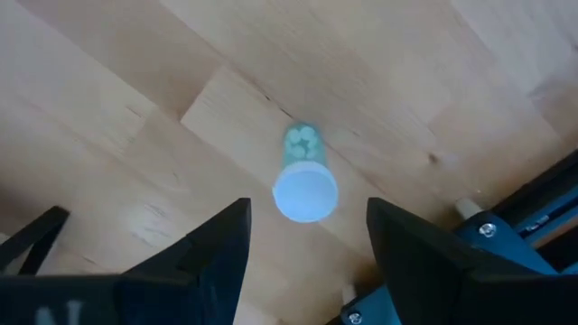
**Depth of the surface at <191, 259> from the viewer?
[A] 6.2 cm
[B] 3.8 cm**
A

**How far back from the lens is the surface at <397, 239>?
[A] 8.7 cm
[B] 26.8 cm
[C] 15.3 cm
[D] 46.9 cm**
A

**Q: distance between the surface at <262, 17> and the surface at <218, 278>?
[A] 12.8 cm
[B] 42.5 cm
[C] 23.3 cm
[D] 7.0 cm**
A

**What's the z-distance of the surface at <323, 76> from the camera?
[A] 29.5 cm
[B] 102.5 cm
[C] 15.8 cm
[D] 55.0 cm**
C

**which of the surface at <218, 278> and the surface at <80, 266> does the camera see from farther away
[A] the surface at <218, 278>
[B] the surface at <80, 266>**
B

